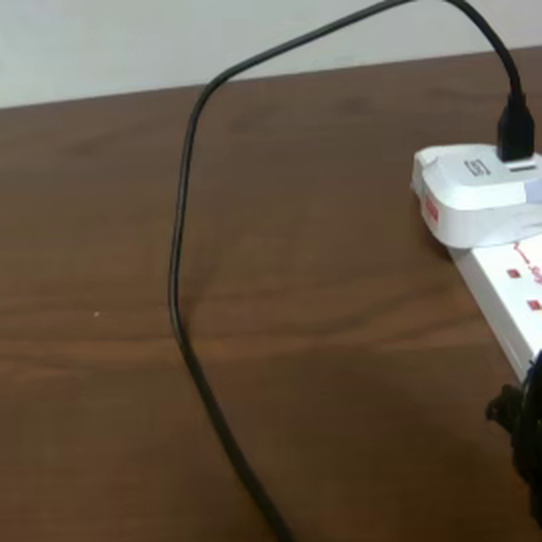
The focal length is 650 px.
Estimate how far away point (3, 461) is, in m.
0.291
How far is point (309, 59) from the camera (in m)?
0.595
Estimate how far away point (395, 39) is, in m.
0.580
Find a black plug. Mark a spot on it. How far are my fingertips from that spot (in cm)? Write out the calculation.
Where the fingertips would meet: pixel (183, 421), depth: about 9.5 cm
Black plug: pixel (517, 129), depth: about 33.1 cm
Forward = object depth - fingertip depth = 33.1 - 9.5 = 23.6 cm
Right of the fingertips: about 17.1 cm
Down from the fingertips: about -6.2 cm
Straight-line distance = sqrt(forward^2 + right^2 + down^2) = sqrt(23.6^2 + 17.1^2 + (-6.2)^2) = 29.8 cm
